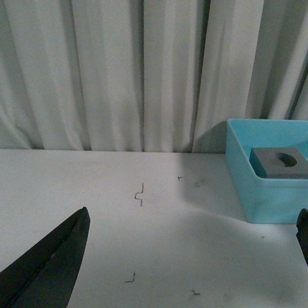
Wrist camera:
Question: Range to the blue box near <281, 204>? Use cm.
Answer: 41.4 centimetres

Question: Test item: indicate whether the blue box near <281, 204> is located left or right of the gripper.
Answer: Right

